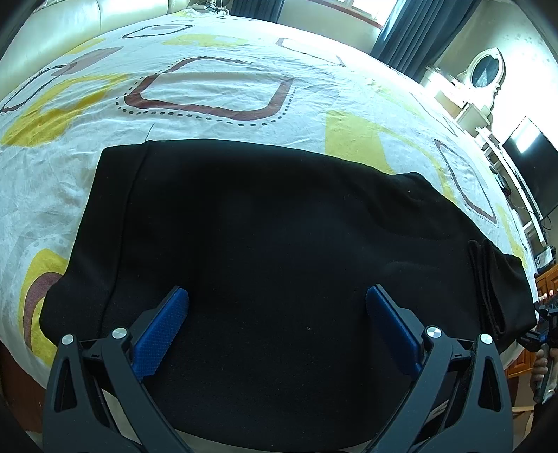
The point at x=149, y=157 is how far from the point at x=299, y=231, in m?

0.110 meters.

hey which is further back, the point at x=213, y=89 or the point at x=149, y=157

The point at x=213, y=89.

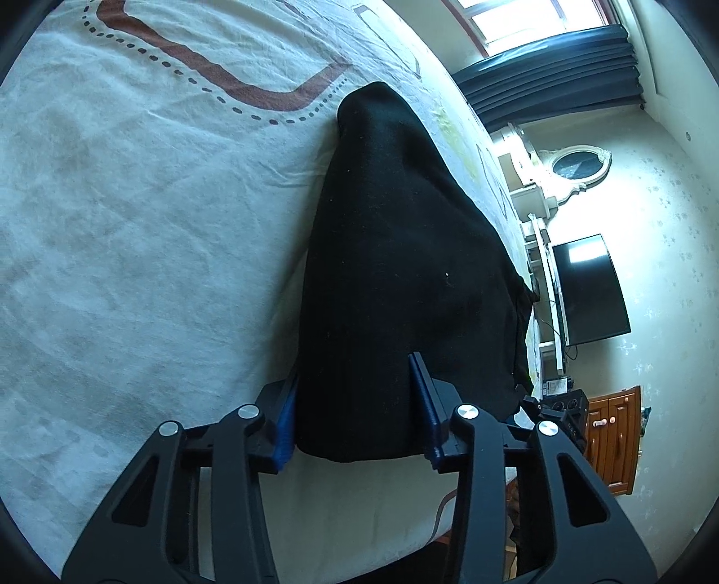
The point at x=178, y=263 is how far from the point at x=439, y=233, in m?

0.153 meters.

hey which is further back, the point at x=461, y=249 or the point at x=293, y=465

The point at x=461, y=249.

